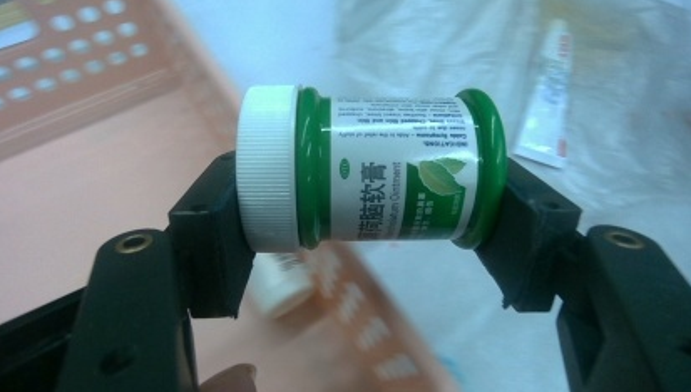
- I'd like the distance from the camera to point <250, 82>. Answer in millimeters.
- approx. 266 mm
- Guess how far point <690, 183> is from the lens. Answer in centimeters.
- approx. 24.5 cm
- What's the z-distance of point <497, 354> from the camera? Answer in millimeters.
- approx. 191 mm
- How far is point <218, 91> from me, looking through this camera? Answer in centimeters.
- approx. 16.5 cm
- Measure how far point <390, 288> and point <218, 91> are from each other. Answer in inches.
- approx. 5.4 in
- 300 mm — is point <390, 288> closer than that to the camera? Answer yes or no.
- yes
